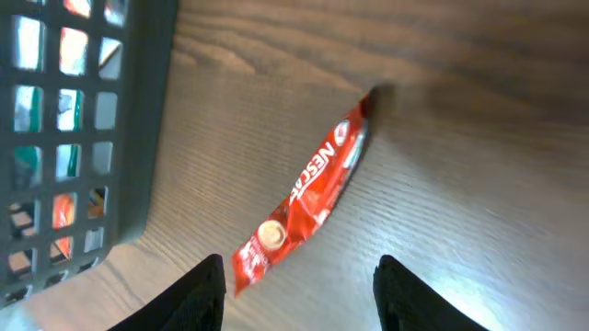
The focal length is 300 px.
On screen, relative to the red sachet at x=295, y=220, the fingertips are lower.
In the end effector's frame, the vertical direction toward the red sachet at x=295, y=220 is down.
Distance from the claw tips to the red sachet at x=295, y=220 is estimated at 0.083 m.
